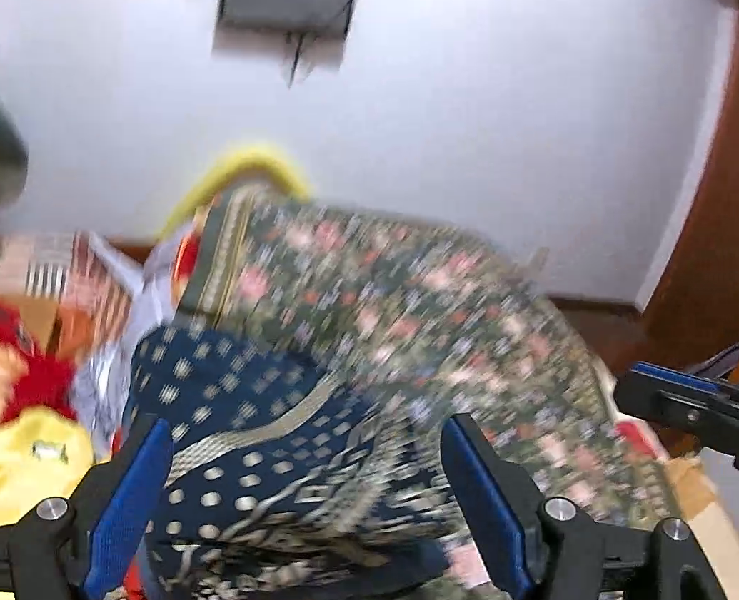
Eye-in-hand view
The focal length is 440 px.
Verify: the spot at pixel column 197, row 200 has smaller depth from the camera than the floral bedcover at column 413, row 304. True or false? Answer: false
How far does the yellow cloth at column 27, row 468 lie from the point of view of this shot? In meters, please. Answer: Maybe 0.327 meters.
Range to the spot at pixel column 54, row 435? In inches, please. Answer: 15.4 inches, roughly.
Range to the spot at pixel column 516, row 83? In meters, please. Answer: Maybe 1.432 meters.
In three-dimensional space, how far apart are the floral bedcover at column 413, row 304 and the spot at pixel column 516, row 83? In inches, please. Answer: My estimate is 46.2 inches.
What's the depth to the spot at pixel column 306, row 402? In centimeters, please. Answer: Looks like 36.3 centimeters.
